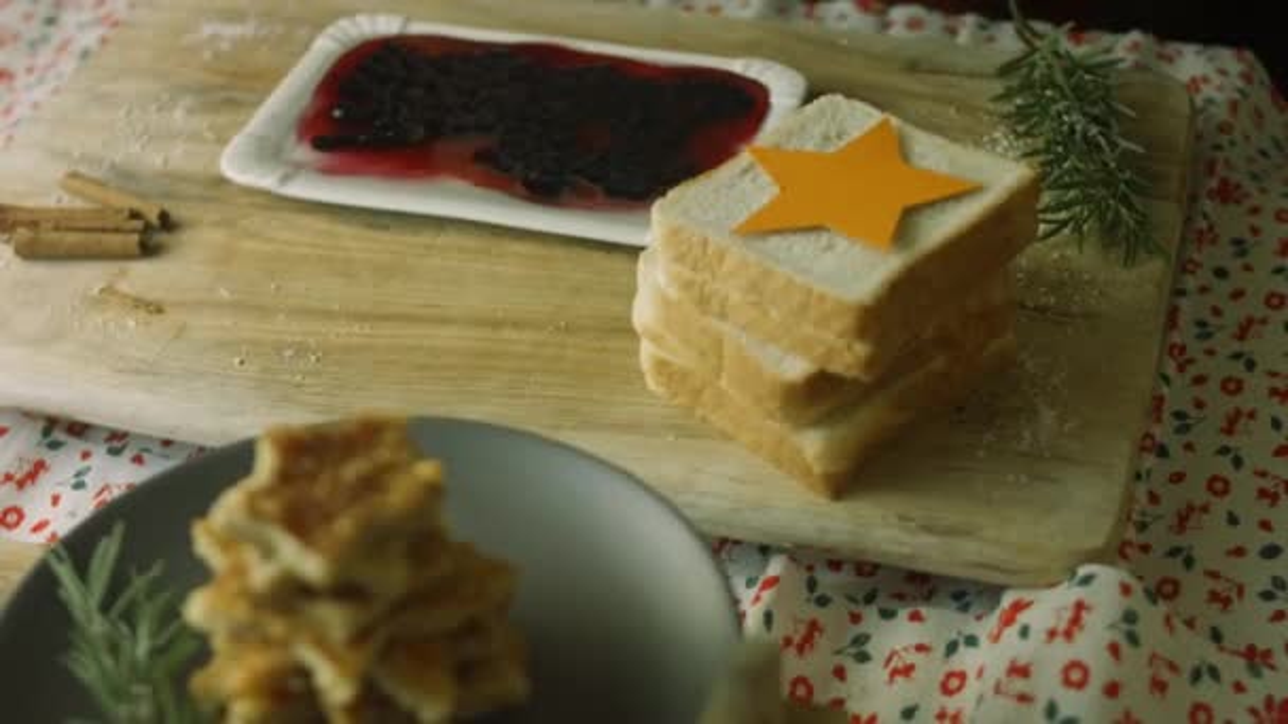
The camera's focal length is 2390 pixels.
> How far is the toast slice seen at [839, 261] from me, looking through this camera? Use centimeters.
69.0 centimeters from the camera.
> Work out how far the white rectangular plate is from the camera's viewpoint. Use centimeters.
Somewhere near 81.3 centimeters.
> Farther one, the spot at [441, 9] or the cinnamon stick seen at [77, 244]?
the spot at [441, 9]
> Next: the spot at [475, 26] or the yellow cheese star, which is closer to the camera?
That's the yellow cheese star.
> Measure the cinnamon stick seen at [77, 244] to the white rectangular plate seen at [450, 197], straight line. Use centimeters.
My estimate is 12.7 centimeters.
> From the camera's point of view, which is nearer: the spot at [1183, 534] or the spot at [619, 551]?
The spot at [619, 551] is nearer the lens.
